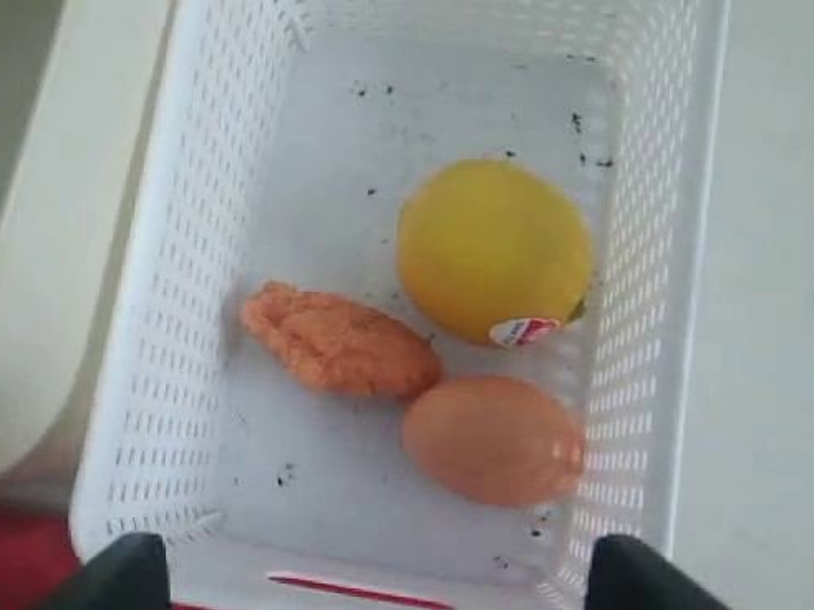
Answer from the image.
With pixel x increasing to the right, is the image centre's x minus the white basket seen at (x=644, y=332)'s x-coordinate negative or positive?
negative
Compared with the egg seen at (x=493, y=438), does the lemon have more room between it and the photo's bottom edge?
yes
Which vertical edge of the picture, left or right, is nearest to the white basket seen at (x=644, y=332)?
right
